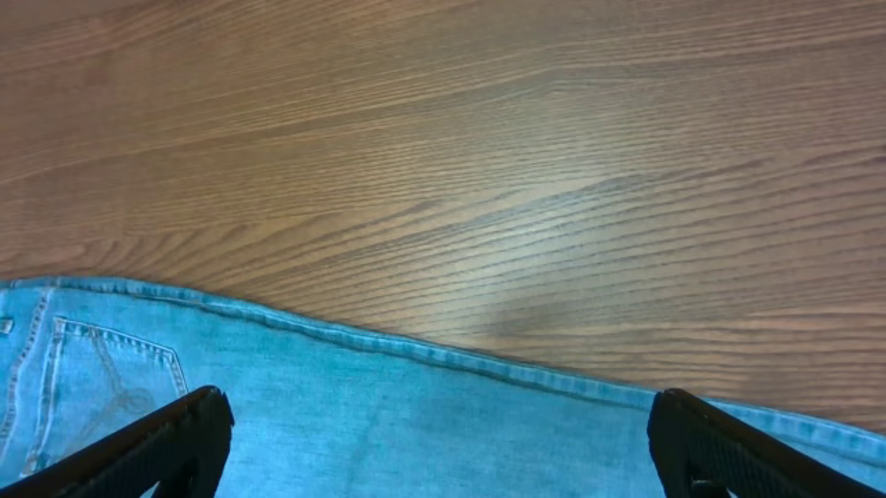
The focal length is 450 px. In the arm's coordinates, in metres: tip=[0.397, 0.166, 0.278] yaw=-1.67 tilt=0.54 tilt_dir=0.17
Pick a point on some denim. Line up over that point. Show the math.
Denim: at (380, 415)
Going straight down, the gripper lands at: (495, 320)
Offset right in the picture ≈ -0.098 m
Offset up in the picture ≈ -0.083 m
Picture right, in the arm's axes = (cos(yaw), sin(yaw)) = (cos(-1.67), sin(-1.67)) = (-0.099, -0.995)
Picture up, in the arm's axes = (-sin(yaw), cos(yaw)) = (0.995, -0.099)
Move = offset right · picture right + offset up · picture up = -0.098 · (-0.099, -0.995) + (-0.083) · (0.995, -0.099) = (-0.073, 0.106) m
Goal = tip + move = (0.397, 0.166) + (-0.073, 0.106) = (0.324, 0.272) m
Distance to move = √((-0.073)² + 0.106²) = 0.129 m
Already lined up (within 0.02 m)? 0.129 ≥ 0.02, so no
